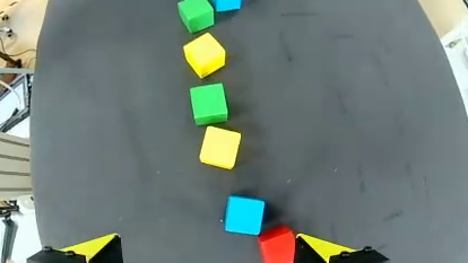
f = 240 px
Sweeping a ruler's edge bottom-to-top across the picture, which object does it meet first, the blue cube @ (245,212) or the yellow cube @ (221,146)?
A) the yellow cube
B) the blue cube
B)
If you crop this photo a little at a time from the bottom edge, which of the yellow cube @ (221,146) or the blue cube @ (245,212) gets cut off first?
A) the blue cube
B) the yellow cube
A)
